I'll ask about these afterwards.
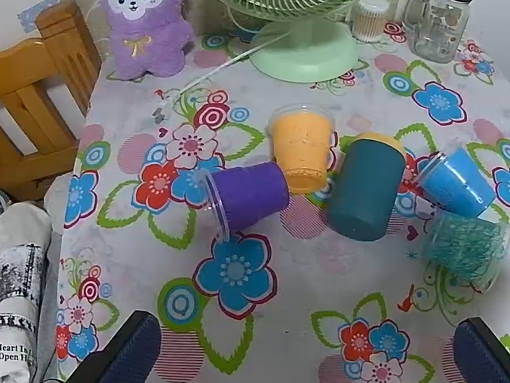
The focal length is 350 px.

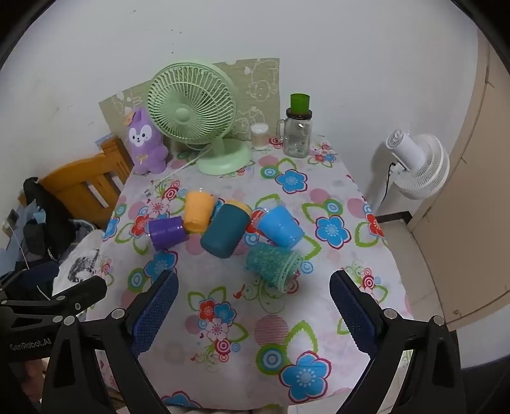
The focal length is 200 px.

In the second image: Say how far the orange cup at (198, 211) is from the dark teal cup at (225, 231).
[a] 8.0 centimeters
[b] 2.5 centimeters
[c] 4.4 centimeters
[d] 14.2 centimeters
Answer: [a] 8.0 centimeters
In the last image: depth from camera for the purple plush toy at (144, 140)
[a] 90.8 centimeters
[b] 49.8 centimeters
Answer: [b] 49.8 centimeters
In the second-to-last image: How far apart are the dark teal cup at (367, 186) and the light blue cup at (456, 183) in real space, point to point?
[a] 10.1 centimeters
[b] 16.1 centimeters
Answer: [a] 10.1 centimeters
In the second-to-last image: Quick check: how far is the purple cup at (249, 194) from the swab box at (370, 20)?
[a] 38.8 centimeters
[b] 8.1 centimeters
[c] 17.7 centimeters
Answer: [a] 38.8 centimeters
